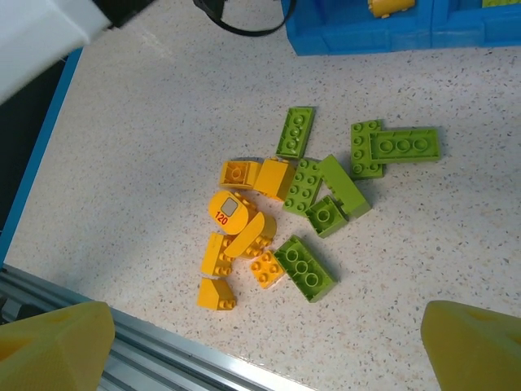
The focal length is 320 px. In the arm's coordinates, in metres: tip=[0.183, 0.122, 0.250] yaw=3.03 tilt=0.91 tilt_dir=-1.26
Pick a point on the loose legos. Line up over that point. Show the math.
Loose legos: pixel (257, 232)
Spot straight below the gripper: (385, 313)
Offset right in the picture ≈ -0.116 m
Offset up in the picture ≈ 0.084 m
Picture right, in the arm's axes = (cos(yaw), sin(yaw)) = (cos(3.03), sin(3.03)) = (-0.994, 0.111)
Picture up, in the arm's axes = (-sin(yaw), cos(yaw)) = (-0.111, -0.994)
Move = offset right × picture right + offset up × picture up = -0.116 × (-0.994, 0.111) + 0.084 × (-0.111, -0.994) = (0.106, -0.096) m
New position = tip + move = (0.183, 0.122) + (0.106, -0.096) = (0.289, 0.026) m
Distance to move = √(0.106² + (-0.096)²) = 0.143 m
Lined up already (within 0.02 m)? 0.143 ≥ 0.02, so no
